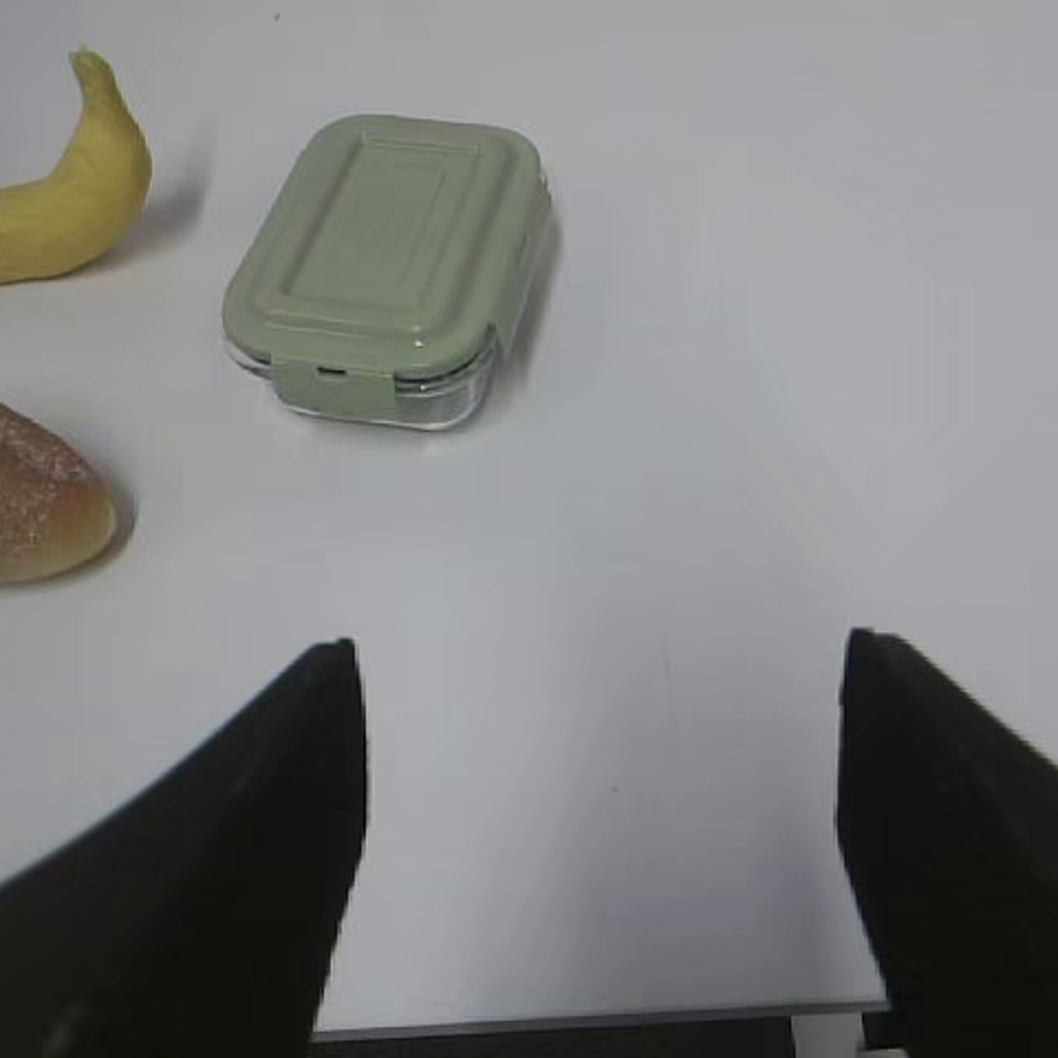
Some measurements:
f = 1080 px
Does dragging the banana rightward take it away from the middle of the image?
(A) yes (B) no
(B)

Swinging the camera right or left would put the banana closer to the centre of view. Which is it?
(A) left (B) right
(A)

